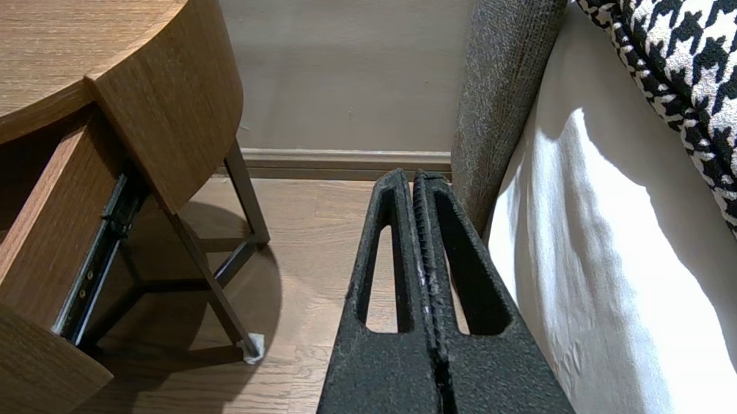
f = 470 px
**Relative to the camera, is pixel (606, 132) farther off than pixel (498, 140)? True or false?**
false

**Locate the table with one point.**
(1, 49)

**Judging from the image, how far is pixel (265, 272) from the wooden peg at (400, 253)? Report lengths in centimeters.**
no wooden peg visible

